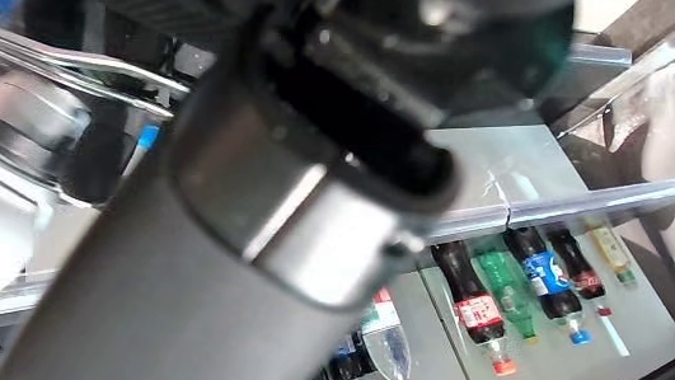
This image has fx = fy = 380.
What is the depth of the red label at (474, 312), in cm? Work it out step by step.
Real span ≈ 5.4 cm
Edge pixels: (461, 316), (495, 307)
Span in the image = √((495 - 461)² + (316 - 307)²) = 35 px
Depth = focal length · real span / span in the image = 380 · 5.4 / 35 = 58.6 cm
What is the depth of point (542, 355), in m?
0.864
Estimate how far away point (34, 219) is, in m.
0.172
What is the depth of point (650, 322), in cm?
98.9
